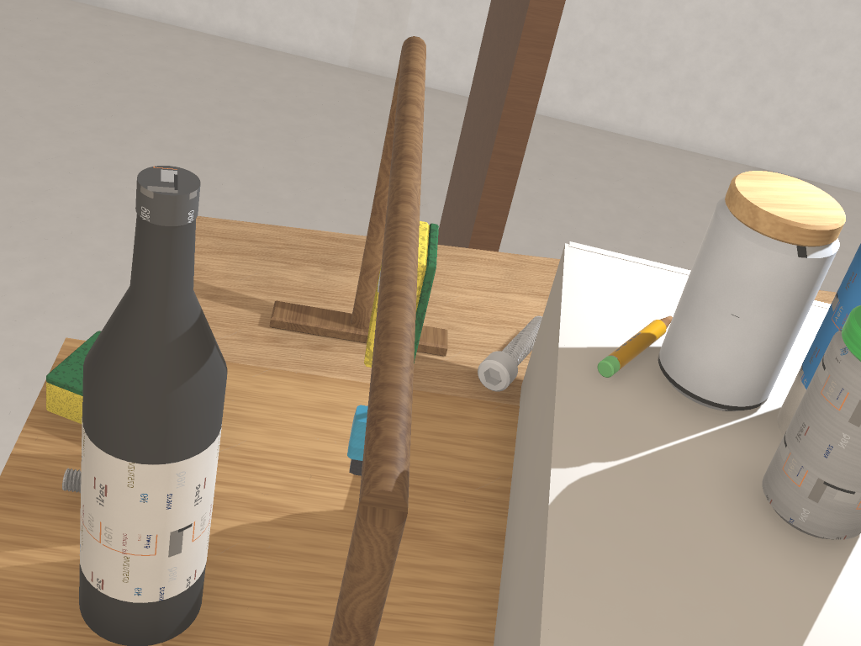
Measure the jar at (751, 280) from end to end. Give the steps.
Physical span ≈ 15.9 cm
Edge pixels: (694, 402), (799, 180)
Span in the image = √((799 - 694)² + (402 - 180)²) = 246 px
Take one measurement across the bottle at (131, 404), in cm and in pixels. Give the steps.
Physical span ≈ 7.4 cm
Edge pixels: (82, 403), (223, 408)
Span in the image = √((223 - 82)² + (408 - 403)²) = 141 px
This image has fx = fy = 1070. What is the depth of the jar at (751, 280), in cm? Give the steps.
Distance from the camera = focal length × physical span / span in the image = 1070 × 15.9 / 246 = 69.2 cm
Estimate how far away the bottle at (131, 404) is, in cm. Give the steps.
Distance from the camera = focal length × physical span / span in the image = 1070 × 7.4 / 141 = 56.2 cm
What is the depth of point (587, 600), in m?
0.56
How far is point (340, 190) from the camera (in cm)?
302.9
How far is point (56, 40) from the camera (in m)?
3.50
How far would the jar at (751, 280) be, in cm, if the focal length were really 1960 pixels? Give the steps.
Distance from the camera = focal length × physical span / span in the image = 1960 × 15.9 / 246 = 126.7 cm
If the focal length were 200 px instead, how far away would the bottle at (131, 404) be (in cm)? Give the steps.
Distance from the camera = focal length × physical span / span in the image = 200 × 7.4 / 141 = 10.5 cm
